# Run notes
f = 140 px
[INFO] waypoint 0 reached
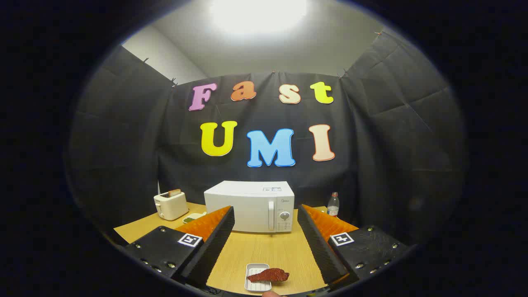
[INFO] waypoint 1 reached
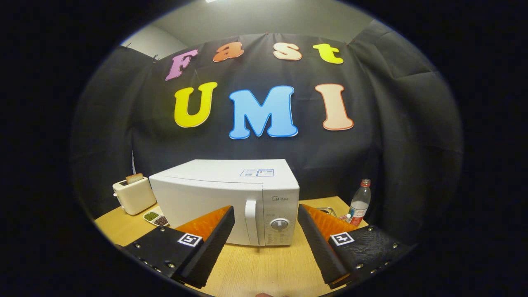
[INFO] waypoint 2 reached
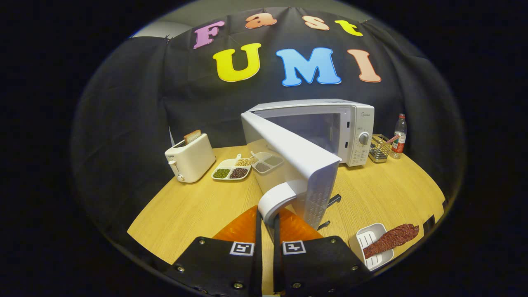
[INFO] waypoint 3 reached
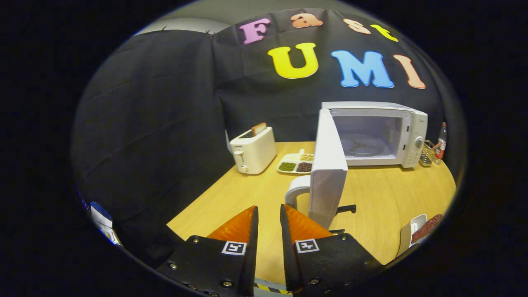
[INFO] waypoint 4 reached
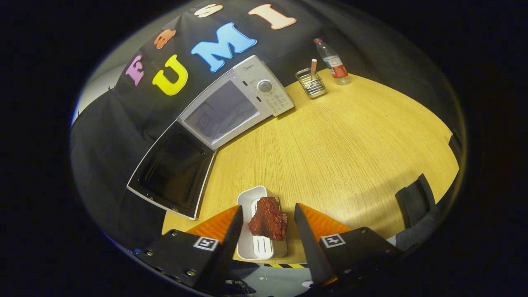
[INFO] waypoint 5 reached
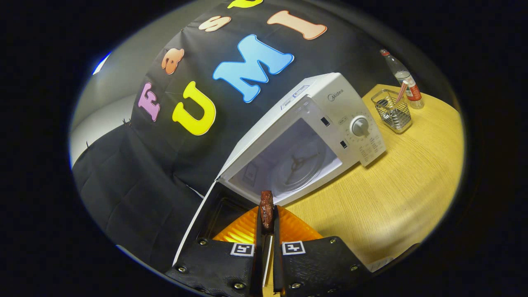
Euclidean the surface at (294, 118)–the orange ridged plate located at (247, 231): 0.200 m
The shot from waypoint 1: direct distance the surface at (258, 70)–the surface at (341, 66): 0.504 m
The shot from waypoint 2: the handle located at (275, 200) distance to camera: 0.112 m
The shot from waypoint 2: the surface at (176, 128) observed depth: 0.789 m
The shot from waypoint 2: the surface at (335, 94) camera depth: 0.619 m
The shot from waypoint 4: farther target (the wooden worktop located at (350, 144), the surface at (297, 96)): the surface at (297, 96)
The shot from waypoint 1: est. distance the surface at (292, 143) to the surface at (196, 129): 0.529 m
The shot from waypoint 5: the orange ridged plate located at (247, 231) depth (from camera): 0.087 m
